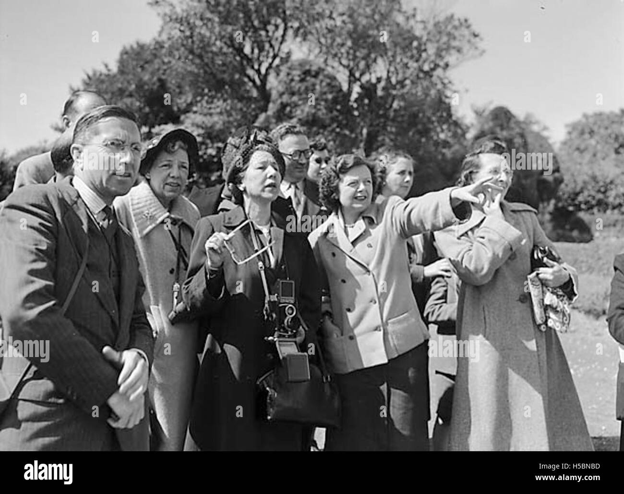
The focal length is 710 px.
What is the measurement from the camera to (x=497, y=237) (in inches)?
143

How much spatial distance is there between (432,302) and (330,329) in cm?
82

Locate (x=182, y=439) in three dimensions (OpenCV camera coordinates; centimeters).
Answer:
(-65, 97, 357)

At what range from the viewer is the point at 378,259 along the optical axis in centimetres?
381

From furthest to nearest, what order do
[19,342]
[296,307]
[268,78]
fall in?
1. [268,78]
2. [296,307]
3. [19,342]

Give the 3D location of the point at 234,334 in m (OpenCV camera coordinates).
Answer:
(-0.37, 0.43, 3.43)

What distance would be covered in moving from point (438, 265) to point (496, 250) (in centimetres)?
68

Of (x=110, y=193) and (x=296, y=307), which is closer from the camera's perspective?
(x=110, y=193)

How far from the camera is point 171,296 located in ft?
11.9

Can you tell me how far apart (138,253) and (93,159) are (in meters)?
0.94

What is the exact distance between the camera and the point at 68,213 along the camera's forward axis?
259cm

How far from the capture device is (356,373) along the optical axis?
373 cm

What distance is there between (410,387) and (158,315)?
1.36 m

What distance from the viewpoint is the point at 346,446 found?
12.1ft

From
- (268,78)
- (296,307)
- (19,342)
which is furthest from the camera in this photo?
(268,78)

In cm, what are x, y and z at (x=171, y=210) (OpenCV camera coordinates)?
(-76, -20, 381)

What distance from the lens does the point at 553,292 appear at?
12.1 ft

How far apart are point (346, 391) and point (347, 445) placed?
0.28m

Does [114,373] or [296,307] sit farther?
[296,307]

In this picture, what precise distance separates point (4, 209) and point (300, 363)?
1.49 m

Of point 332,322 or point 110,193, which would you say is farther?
point 332,322

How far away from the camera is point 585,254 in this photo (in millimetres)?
15102

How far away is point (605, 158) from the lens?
29812mm
